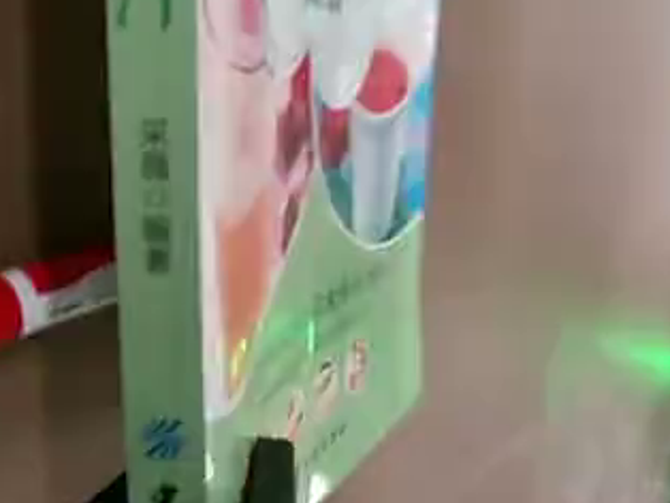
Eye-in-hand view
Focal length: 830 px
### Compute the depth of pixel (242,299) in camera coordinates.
13.4 centimetres

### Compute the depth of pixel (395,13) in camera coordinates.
19.2 centimetres

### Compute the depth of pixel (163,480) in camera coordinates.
11.4 centimetres

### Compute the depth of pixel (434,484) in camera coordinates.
39.2 centimetres

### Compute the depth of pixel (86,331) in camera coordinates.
20.6 centimetres

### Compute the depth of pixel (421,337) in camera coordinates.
34.3 centimetres

